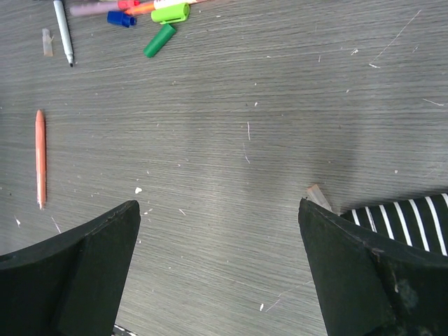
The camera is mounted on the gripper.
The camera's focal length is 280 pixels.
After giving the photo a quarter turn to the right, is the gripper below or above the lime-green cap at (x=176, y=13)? below
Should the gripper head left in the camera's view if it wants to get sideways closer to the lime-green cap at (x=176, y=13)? yes
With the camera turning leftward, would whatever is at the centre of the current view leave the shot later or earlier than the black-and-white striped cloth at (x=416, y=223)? later
